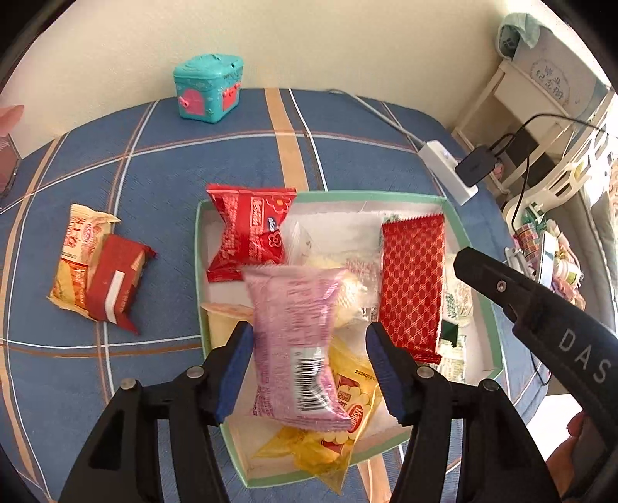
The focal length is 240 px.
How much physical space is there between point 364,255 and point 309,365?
134mm

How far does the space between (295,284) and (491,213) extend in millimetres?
433

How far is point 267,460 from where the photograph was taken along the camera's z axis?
13.9 centimetres

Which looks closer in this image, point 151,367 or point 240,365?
point 240,365

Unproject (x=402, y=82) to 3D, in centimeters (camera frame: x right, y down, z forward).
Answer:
(20.0, -38.5, 36.0)

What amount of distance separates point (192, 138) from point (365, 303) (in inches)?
10.98

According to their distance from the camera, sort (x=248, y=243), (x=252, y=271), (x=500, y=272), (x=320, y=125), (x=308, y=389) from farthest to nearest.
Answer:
(x=320, y=125) > (x=248, y=243) > (x=252, y=271) > (x=308, y=389) > (x=500, y=272)

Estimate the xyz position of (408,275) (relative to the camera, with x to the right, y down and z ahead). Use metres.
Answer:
(0.080, 0.008, 0.177)

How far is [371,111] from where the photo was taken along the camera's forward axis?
0.36 m

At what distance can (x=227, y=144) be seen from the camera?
250 millimetres

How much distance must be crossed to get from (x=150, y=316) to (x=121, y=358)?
4.9cm

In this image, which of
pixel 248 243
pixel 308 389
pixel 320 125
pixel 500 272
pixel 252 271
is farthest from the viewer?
pixel 320 125

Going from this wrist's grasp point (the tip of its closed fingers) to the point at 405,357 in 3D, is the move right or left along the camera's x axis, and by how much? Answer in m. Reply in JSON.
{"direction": "right", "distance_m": 0.039}

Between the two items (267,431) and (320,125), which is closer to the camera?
(267,431)

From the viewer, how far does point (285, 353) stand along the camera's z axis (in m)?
0.12

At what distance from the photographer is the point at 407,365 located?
0.262ft

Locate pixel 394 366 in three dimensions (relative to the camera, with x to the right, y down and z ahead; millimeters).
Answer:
(33, 38, 80)

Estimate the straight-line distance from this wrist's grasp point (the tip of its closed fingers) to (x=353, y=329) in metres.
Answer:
0.08

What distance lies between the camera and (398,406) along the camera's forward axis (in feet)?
0.22

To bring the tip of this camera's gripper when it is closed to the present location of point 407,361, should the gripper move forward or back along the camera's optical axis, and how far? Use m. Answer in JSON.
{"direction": "back", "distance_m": 0.049}

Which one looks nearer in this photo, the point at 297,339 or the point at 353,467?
the point at 297,339

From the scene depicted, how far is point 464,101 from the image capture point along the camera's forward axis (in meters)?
0.40

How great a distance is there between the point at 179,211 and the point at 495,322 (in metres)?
0.37

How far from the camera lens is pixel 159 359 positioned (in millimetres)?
155

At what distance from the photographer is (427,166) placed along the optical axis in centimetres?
33.6

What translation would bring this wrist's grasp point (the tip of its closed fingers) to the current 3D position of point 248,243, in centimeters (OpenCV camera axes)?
(-4.2, -5.0, 3.4)
